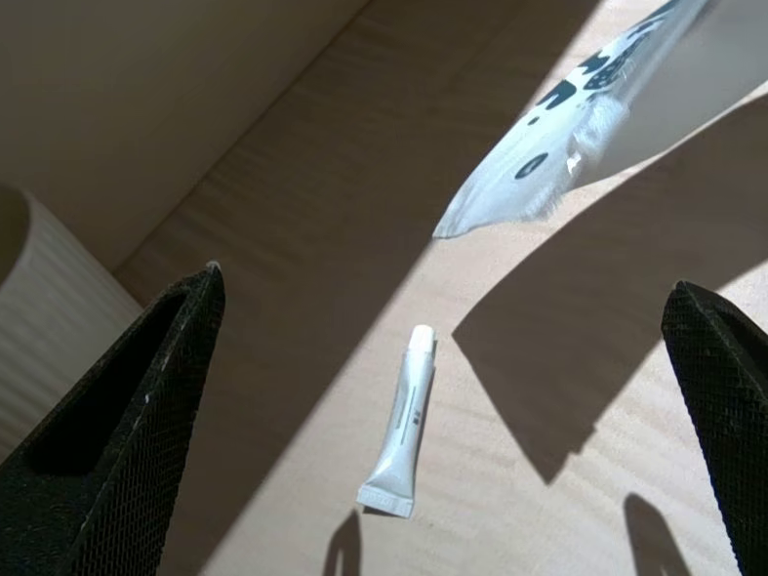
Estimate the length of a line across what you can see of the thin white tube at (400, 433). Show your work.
Real span ≈ 7.9 cm
Opposite edges: (382, 513), (426, 325)
Span in the image = √((426 − 382)² + (513 − 325)²) = 193 px
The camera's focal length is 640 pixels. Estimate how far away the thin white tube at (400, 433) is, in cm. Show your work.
Distance from the camera = focal length × real span / span in the image = 640 × 7.9 / 193 = 26.2 cm
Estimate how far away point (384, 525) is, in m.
0.224
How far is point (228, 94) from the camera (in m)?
0.357
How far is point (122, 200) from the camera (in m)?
0.323
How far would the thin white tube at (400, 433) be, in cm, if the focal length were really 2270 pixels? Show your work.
Distance from the camera = focal length × real span / span in the image = 2270 × 7.9 / 193 = 92.9 cm
